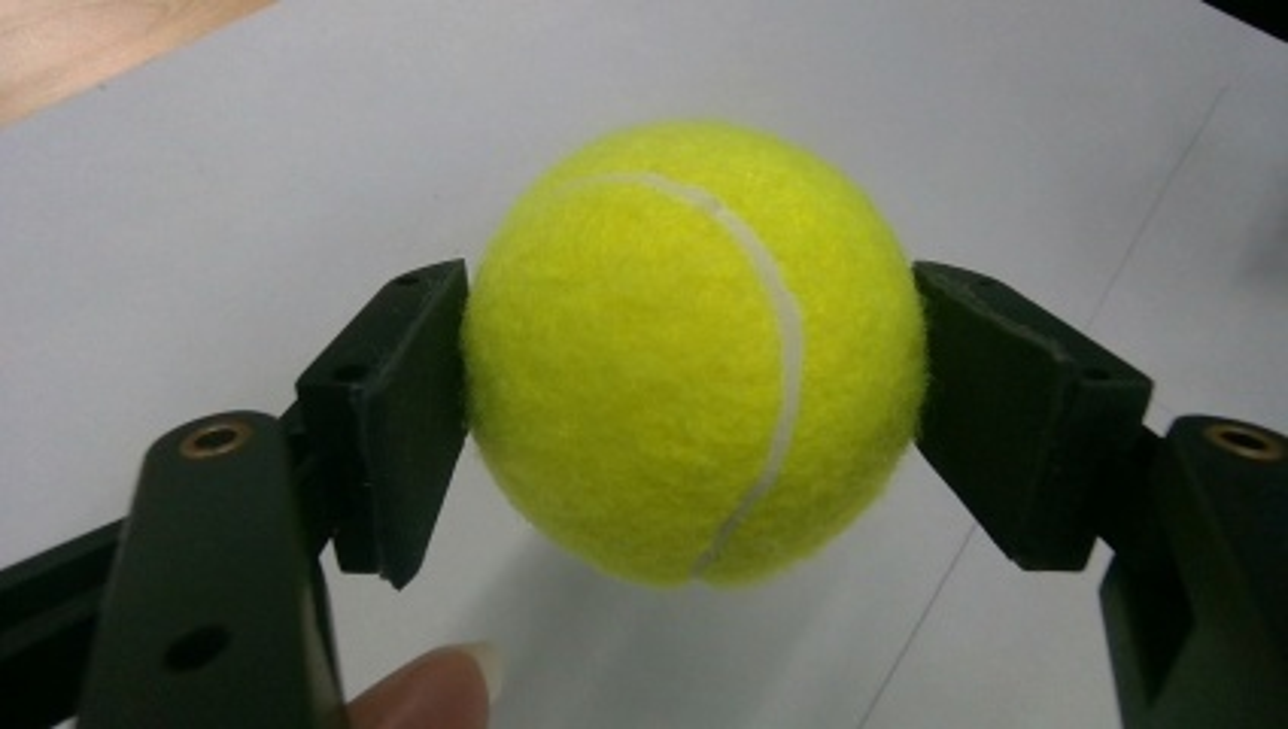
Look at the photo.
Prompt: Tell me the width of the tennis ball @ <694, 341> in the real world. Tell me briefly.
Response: About 6.6 cm, judging by the image.

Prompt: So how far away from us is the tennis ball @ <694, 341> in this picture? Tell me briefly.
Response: The tennis ball @ <694, 341> sits about 8.0 cm away.

